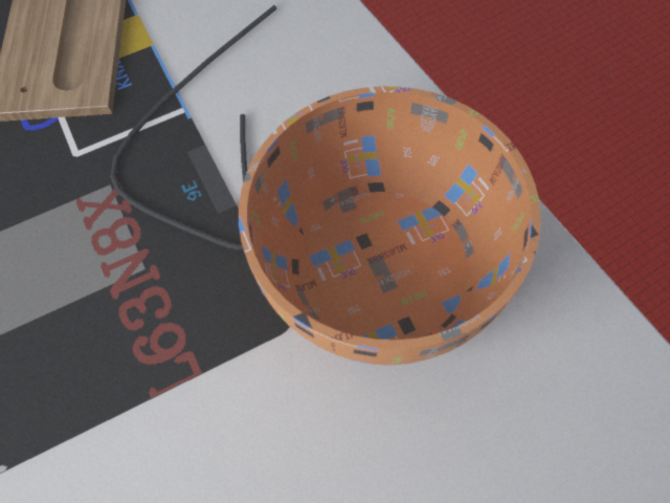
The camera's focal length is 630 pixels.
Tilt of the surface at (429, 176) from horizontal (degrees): 63
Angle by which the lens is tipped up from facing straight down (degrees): 26
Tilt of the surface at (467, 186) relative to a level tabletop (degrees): 70
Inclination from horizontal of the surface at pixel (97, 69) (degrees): 0
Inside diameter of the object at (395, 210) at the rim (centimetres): 13.5
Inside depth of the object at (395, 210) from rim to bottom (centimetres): 6.8
